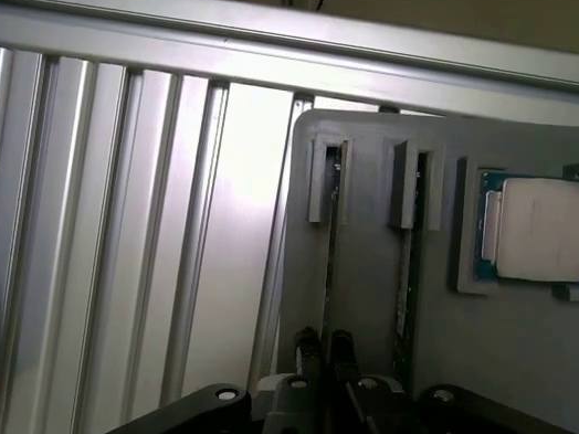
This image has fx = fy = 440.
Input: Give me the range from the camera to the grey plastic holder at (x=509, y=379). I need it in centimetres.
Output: 19.1 centimetres
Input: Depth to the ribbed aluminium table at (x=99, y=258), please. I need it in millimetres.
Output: 201 millimetres
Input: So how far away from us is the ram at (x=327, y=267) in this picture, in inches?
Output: 7.5 inches
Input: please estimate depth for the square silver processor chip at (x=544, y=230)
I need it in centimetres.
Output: 17.7 centimetres
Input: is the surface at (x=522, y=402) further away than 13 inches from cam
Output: no
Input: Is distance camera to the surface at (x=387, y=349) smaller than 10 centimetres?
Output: no
